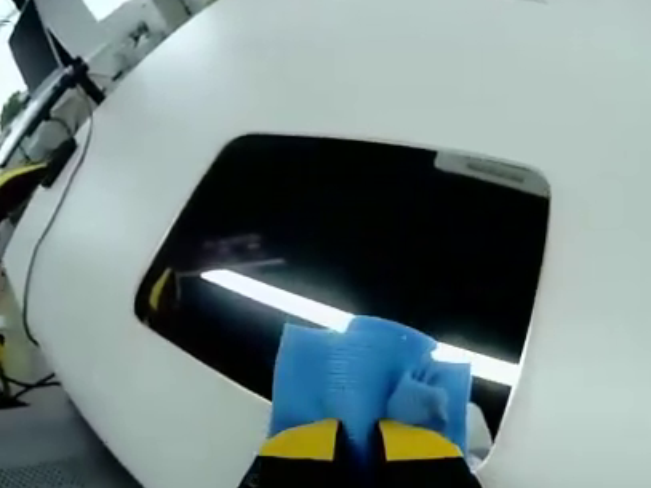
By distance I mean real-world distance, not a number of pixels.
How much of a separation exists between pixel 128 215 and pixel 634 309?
36.5cm

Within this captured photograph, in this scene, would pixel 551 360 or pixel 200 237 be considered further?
pixel 200 237

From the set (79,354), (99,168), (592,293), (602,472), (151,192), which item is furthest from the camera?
(99,168)

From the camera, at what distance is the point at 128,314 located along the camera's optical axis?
8.16 inches

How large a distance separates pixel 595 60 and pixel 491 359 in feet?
0.948

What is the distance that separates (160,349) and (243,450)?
8.4 cm

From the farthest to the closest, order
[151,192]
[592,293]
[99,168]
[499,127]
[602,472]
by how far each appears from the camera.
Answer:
[99,168], [151,192], [499,127], [592,293], [602,472]

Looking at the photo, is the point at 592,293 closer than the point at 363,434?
No

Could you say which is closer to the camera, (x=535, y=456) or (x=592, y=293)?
(x=535, y=456)

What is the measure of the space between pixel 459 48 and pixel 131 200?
0.325 meters

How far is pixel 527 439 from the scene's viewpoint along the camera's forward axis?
10.2cm

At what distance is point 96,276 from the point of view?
0.801 feet

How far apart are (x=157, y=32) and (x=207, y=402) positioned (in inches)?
193.59

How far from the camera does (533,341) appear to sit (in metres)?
0.122

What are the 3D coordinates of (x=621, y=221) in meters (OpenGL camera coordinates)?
(0.158, 0.016, -0.130)

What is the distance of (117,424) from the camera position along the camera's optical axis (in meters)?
0.165

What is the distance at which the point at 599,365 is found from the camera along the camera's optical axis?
10.4cm

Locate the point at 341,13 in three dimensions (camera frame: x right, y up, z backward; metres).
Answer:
(0.016, 0.293, -0.355)

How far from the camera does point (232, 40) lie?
0.420 metres

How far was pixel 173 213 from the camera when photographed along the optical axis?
9.53 inches

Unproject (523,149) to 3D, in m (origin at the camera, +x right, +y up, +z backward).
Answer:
(0.117, 0.059, -0.172)

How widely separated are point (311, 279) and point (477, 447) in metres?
0.111

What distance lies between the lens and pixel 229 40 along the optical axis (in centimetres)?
42.6
